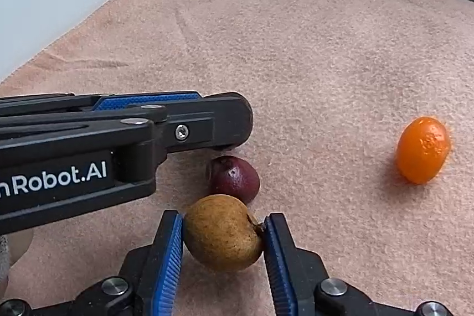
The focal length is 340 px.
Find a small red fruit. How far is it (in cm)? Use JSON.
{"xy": [233, 176], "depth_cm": 14.1}
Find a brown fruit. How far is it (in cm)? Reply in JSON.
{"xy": [223, 240], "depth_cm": 11.0}
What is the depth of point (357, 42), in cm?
18.9
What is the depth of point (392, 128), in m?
0.15
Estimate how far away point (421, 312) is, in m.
0.06
